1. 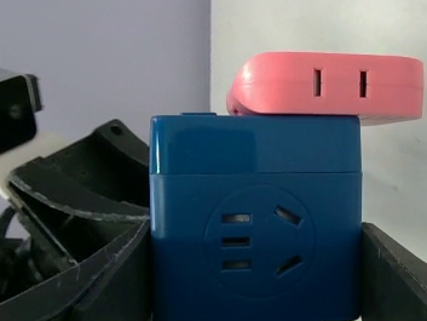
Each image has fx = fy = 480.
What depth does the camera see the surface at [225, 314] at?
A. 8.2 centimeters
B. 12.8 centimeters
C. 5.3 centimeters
B
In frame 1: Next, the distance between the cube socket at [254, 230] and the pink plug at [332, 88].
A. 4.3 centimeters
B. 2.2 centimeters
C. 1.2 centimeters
A
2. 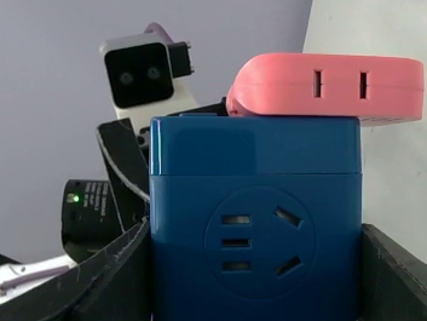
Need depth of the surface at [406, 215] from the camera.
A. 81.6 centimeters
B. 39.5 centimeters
B
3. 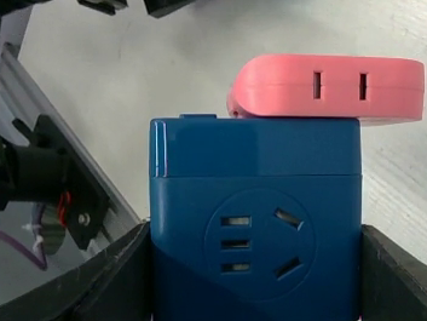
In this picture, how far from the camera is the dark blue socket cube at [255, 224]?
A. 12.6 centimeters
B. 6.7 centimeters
A
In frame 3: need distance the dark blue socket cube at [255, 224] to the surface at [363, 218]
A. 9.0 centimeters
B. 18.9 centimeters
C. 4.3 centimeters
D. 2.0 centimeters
B
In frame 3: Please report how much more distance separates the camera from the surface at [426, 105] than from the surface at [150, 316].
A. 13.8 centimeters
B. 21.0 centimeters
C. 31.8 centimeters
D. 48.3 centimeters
A
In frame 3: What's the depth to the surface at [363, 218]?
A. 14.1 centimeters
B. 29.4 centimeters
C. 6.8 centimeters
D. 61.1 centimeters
B
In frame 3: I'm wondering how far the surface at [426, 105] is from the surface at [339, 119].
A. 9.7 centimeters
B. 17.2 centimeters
B
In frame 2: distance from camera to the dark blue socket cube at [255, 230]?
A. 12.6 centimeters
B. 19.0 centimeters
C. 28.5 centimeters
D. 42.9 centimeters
A
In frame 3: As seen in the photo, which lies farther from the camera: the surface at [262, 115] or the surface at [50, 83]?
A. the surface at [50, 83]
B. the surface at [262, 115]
A
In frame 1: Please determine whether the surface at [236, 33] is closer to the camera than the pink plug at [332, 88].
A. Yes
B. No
B
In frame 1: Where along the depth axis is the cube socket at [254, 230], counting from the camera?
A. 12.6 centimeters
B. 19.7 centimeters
A
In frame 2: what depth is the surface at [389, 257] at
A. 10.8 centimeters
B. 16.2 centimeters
A
